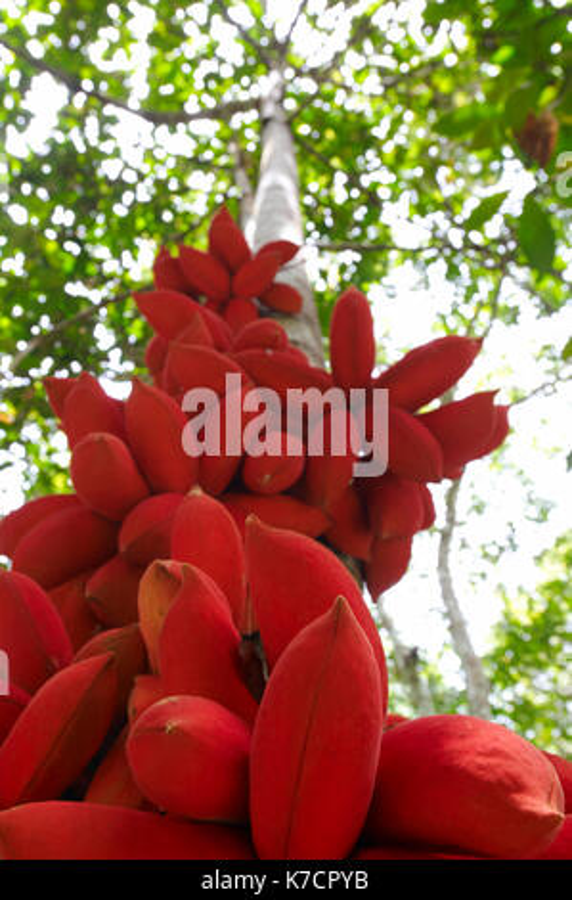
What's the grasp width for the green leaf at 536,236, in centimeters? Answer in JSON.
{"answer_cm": 5}
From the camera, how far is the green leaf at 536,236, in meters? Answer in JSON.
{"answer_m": 1.54}
